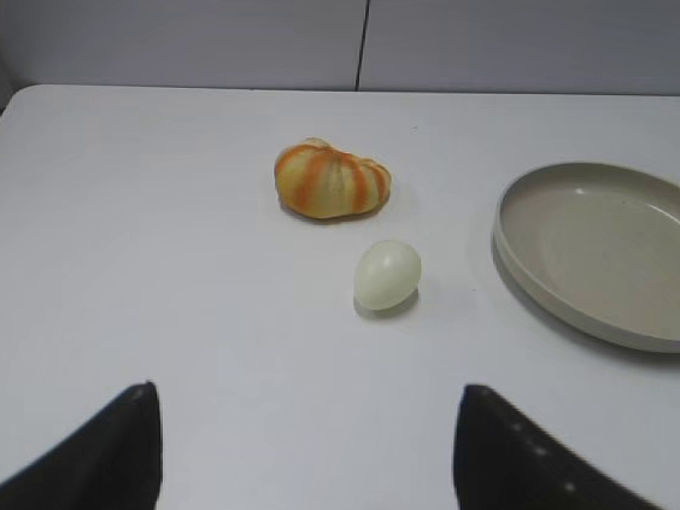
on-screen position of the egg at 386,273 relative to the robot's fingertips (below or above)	above
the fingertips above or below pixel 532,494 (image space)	above
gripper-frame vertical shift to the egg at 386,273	down 3.2 inches
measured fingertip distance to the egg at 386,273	12.9 inches
